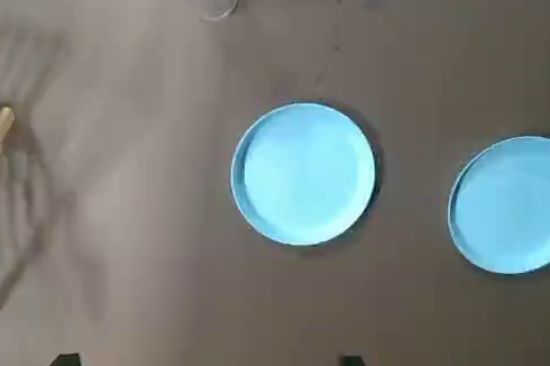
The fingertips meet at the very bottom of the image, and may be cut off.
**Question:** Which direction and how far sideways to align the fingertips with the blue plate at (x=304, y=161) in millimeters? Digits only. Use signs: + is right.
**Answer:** 96

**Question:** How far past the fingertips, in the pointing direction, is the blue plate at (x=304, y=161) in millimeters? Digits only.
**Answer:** 428

